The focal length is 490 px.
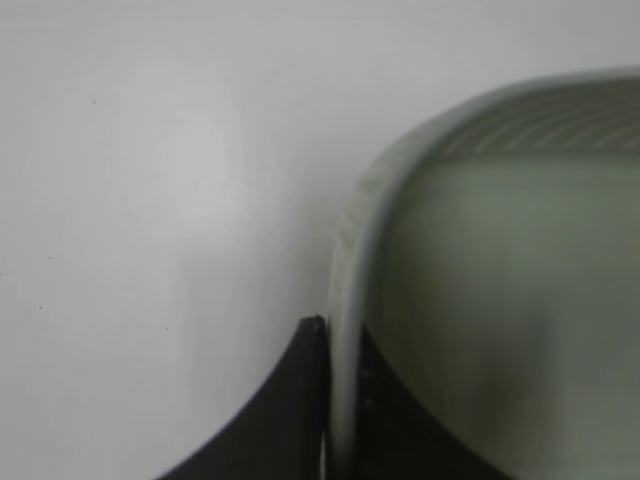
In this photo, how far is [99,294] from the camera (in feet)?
0.763

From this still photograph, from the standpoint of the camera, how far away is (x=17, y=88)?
0.219 meters

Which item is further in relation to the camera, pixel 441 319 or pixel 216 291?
pixel 216 291

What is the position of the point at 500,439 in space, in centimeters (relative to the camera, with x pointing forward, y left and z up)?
(19.3, -7.0, -8.4)

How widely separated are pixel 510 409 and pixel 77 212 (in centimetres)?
20.4

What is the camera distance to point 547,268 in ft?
0.629

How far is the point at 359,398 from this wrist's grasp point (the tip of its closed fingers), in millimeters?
38

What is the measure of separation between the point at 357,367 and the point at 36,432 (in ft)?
0.696

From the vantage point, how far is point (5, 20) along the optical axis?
0.216 meters

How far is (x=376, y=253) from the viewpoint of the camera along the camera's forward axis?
0.182 m

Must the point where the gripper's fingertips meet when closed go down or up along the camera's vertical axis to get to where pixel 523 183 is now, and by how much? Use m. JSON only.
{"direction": "up", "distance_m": 0.047}

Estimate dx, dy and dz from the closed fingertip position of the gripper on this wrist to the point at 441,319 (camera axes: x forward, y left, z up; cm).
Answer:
(6.5, -4.3, -0.4)

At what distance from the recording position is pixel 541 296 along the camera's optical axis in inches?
7.56

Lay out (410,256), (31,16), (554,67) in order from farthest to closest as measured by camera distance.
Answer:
(554,67)
(31,16)
(410,256)

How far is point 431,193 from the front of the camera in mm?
184

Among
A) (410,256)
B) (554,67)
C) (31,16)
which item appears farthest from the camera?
(554,67)

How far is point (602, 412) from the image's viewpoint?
200mm

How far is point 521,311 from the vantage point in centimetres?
19.1

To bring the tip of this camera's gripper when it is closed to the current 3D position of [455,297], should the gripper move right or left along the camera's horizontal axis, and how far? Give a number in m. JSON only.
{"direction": "right", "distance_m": 0.049}

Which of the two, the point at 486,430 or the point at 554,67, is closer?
the point at 486,430

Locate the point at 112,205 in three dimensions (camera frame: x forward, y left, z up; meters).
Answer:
(0.230, 0.096, 0.008)

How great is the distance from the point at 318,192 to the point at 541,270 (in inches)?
4.19

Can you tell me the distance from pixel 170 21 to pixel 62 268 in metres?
0.124

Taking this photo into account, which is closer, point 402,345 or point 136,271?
point 402,345

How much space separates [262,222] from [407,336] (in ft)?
0.308

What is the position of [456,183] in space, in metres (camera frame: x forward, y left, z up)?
(0.185, -0.051, 0.015)

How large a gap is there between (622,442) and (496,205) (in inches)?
4.45
